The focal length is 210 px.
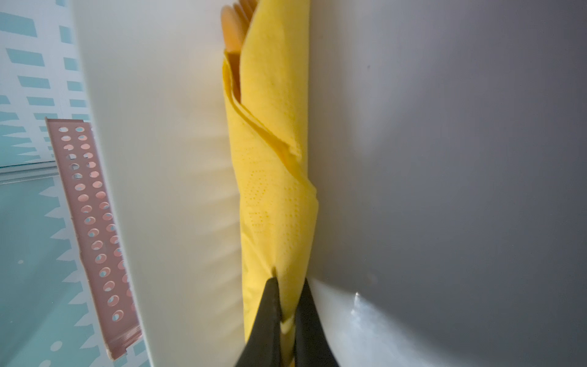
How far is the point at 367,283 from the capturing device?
3.27 inches

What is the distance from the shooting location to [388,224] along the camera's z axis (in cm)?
7.2

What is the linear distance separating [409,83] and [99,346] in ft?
3.073

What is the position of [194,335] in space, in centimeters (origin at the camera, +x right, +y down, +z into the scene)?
(-6.2, 10.0, 13.6)

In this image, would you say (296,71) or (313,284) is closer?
(296,71)

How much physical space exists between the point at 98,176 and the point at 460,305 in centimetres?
35.7

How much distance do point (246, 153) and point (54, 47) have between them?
386 millimetres

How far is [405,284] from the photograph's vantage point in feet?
0.239

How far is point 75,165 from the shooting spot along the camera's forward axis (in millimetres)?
254

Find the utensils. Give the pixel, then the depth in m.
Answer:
(231, 28), 0.072 m

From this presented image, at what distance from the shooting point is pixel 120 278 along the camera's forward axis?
0.719 feet

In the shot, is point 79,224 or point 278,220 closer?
point 278,220

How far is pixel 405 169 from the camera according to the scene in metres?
0.063

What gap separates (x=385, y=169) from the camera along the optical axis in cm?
6.8

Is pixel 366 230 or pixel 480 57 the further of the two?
pixel 366 230

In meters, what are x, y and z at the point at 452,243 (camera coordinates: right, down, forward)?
(0.048, 0.019, 0.061)

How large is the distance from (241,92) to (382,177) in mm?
57

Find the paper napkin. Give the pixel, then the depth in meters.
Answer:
(276, 190), 0.077 meters

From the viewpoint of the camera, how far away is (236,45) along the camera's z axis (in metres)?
0.074
